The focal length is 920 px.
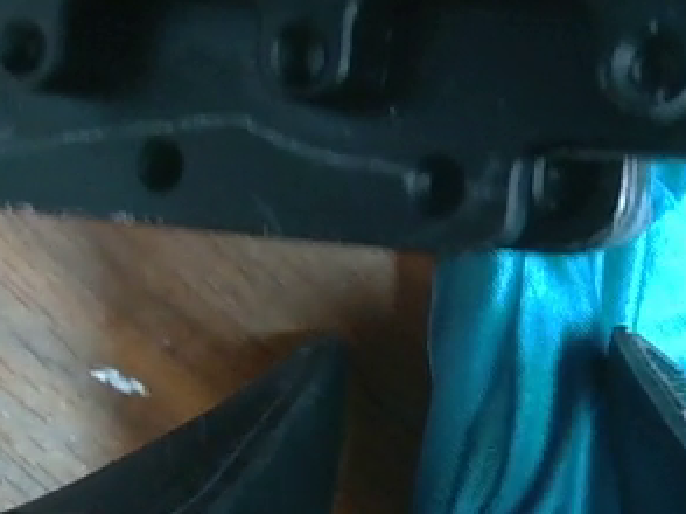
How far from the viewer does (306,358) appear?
5.28 inches

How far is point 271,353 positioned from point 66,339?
3.2 centimetres

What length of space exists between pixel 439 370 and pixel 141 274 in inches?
1.99

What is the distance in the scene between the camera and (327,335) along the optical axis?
0.507 feet

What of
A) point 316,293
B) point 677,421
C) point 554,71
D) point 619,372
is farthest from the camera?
point 316,293

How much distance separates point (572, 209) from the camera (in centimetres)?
6.3

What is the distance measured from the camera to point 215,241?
6.01 inches

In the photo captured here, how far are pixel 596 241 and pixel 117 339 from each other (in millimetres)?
104

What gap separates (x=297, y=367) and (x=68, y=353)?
4.2 cm

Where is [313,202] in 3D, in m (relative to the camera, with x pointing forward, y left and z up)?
(0.062, 0.002, 0.004)

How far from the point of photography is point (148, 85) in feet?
0.217

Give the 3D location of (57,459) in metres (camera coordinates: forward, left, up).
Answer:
(0.152, 0.044, -0.032)

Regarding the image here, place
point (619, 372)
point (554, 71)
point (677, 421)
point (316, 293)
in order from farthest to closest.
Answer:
point (316, 293) → point (619, 372) → point (677, 421) → point (554, 71)

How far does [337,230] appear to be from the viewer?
0.204 ft

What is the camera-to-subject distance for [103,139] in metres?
0.069

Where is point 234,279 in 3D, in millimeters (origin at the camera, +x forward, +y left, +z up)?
(154, 17, -4)

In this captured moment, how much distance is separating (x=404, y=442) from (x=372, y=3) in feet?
0.379

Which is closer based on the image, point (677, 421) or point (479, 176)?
point (479, 176)

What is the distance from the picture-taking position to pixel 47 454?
0.498 ft

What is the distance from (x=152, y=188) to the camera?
68mm

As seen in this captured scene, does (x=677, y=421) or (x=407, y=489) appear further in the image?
(x=407, y=489)

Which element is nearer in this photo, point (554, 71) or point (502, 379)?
point (554, 71)
